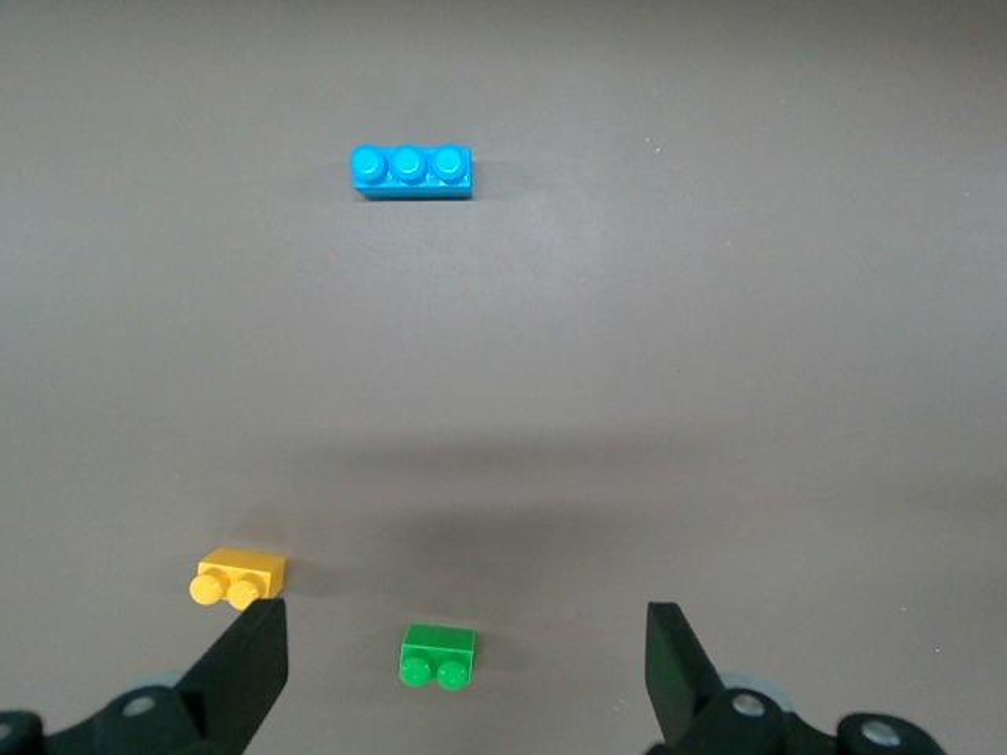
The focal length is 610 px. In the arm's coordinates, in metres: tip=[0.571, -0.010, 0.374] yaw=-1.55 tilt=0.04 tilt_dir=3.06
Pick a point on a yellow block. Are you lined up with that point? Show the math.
Yellow block: pixel (243, 574)
Going straight down, the gripper lands at: (499, 399)
Offset right in the image ≈ -0.221 m
Offset up in the image ≈ -0.141 m
Image right, in the arm's axes = (cos(yaw), sin(yaw)) = (cos(-1.55), sin(-1.55)) = (0.021, -1.000)
Image up, in the arm's axes = (-sin(yaw), cos(yaw)) = (1.000, 0.021)
Move = offset right × image right + offset up × image up = -0.221 × (0.021, -1.000) + (-0.141) × (1.000, 0.021) = (-0.146, 0.218) m
New position = tip + move = (0.571, -0.010) + (-0.146, 0.218) = (0.425, 0.208) m
Length of the move = √((-0.146)² + 0.218²) = 0.262 m
Lined up (within 0.02 m)? 0.262 ≥ 0.02, so no
